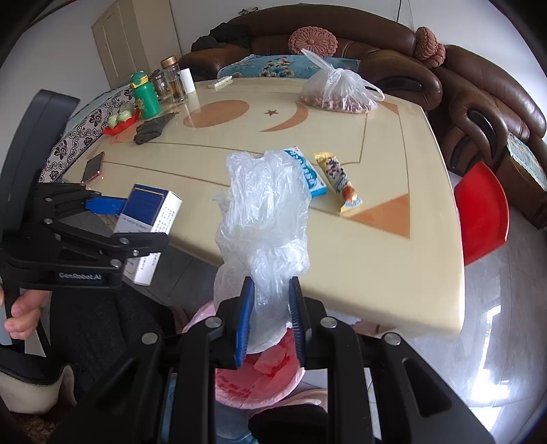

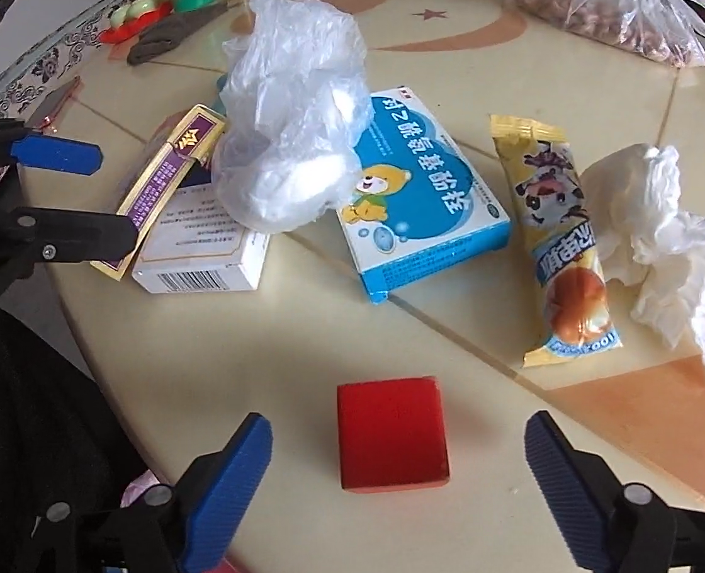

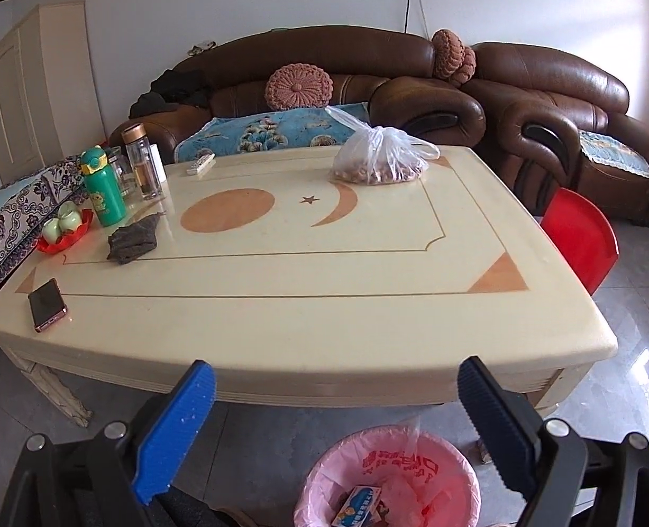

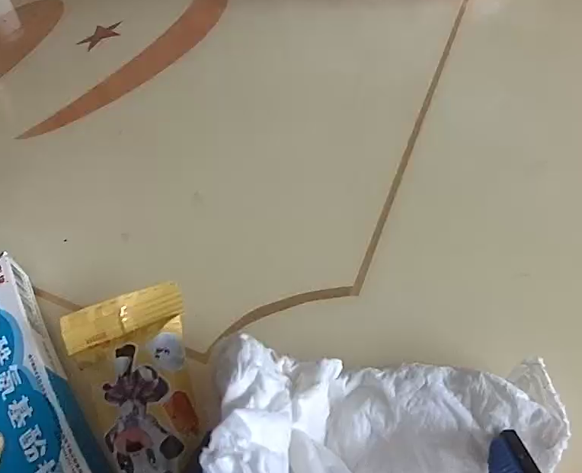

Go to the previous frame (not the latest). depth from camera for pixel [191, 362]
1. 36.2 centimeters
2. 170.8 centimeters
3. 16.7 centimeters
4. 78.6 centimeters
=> 1
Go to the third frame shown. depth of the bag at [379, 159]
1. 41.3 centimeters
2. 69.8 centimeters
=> 2
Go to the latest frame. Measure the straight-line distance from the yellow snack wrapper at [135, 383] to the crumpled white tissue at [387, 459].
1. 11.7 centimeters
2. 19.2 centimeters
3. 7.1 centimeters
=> 3
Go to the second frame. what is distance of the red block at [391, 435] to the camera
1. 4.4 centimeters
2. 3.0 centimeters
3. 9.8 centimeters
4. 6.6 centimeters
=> 3
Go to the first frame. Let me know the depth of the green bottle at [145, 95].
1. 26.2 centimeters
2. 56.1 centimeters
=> 2
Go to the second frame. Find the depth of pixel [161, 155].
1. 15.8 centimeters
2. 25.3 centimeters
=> 1
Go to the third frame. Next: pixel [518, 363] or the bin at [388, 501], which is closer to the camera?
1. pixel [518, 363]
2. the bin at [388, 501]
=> 1
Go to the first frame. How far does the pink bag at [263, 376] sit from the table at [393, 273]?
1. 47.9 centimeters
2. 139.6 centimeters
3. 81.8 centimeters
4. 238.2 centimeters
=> 1
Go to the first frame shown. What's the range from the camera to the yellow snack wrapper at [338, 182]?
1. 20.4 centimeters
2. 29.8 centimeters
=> 2
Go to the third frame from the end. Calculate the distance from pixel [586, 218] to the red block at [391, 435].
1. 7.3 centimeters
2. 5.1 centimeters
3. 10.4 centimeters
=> 3
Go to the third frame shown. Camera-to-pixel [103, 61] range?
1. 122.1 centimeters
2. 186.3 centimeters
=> 2
